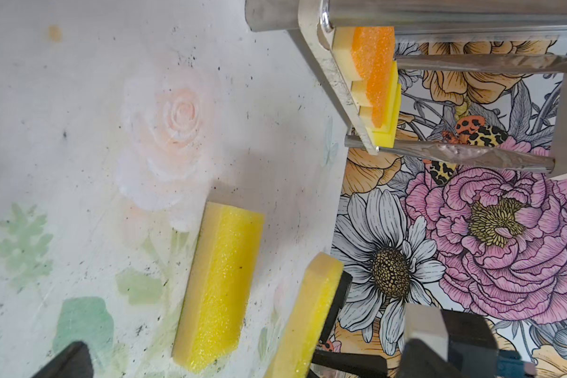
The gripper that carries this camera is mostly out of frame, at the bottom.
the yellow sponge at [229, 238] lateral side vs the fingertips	Left
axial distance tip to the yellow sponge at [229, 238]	136 mm
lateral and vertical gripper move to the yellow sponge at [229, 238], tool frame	Left 16 mm and down 58 mm
